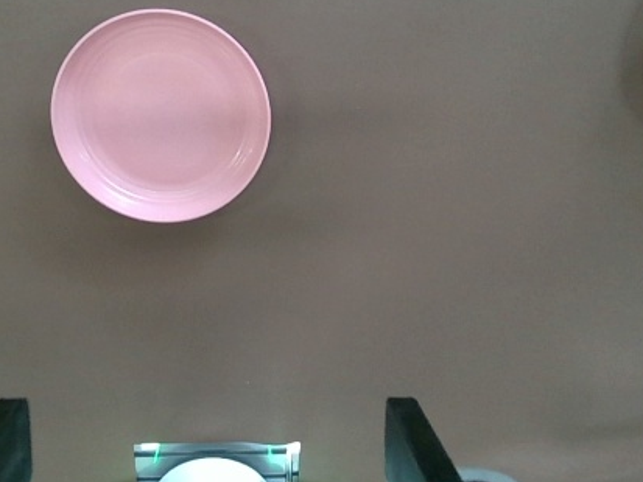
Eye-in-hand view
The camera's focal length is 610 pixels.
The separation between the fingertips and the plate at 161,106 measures 17.0 inches.
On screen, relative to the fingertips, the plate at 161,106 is higher.
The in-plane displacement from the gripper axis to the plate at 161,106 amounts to 2.8 inches left and 3.9 inches up.
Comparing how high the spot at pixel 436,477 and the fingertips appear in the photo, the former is lower.
